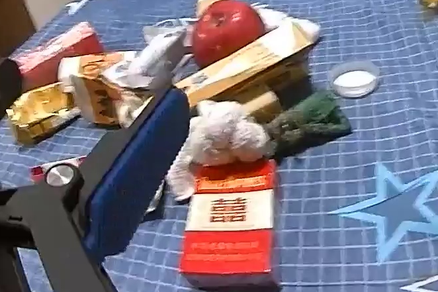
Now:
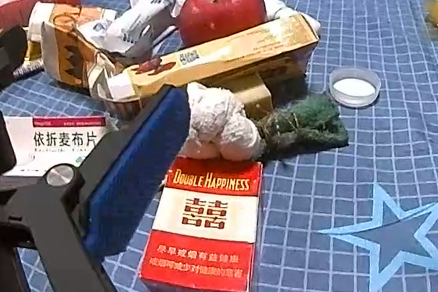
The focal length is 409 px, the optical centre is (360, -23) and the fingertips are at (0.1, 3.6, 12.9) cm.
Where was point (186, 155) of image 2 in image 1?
[208, 164]
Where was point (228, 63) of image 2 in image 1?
[234, 78]
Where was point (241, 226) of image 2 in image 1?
[259, 216]
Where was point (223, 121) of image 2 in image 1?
[231, 128]
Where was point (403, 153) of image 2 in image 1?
[403, 132]
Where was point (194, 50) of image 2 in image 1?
[203, 72]
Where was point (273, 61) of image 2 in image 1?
[275, 69]
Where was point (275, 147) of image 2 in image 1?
[286, 145]
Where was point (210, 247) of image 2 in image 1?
[235, 237]
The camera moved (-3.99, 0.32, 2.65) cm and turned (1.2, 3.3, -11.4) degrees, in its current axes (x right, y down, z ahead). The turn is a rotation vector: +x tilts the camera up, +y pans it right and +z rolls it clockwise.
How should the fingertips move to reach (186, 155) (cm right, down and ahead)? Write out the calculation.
In image 1: (208, 164)
Lens distortion: too large to triangulate
Depth ≈ 21.3 cm
Right of the camera ≈ -10.4 cm
Down from the camera ≈ 10.8 cm
Offset = (right, down, depth) - fingertips = (-10.4, 10.8, 21.3) - (0.1, 3.6, 12.9) = (-10.5, 7.2, 8.4) cm
Would the fingertips close on that exact spot? no
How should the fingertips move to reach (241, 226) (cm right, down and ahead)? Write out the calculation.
In image 1: (259, 216)
Lens distortion: too large to triangulate
Depth ≈ 18.2 cm
Right of the camera ≈ -6.4 cm
Down from the camera ≈ 13.3 cm
Offset = (right, down, depth) - fingertips = (-6.4, 13.3, 18.2) - (0.1, 3.6, 12.9) = (-6.5, 9.7, 5.3) cm
Would the fingertips close on that exact spot? no
